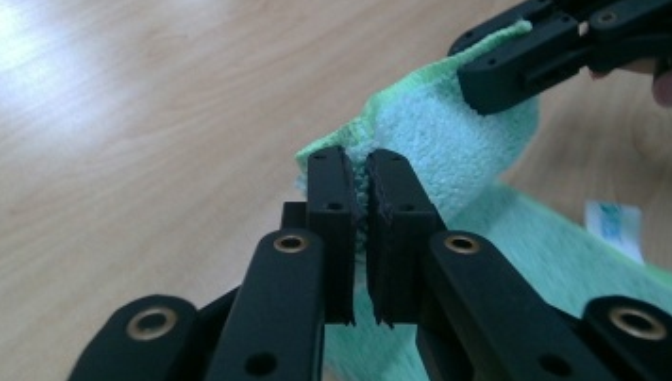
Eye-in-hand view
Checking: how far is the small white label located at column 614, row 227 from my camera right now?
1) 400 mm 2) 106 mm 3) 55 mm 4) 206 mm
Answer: 4
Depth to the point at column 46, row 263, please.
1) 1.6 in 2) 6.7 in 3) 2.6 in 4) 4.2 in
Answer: 2
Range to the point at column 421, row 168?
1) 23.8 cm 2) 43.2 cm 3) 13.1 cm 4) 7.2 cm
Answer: 3
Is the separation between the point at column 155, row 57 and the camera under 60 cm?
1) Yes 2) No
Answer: 1
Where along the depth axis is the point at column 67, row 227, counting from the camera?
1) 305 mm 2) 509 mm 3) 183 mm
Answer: 3
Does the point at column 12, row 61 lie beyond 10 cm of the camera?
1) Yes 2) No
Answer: 1
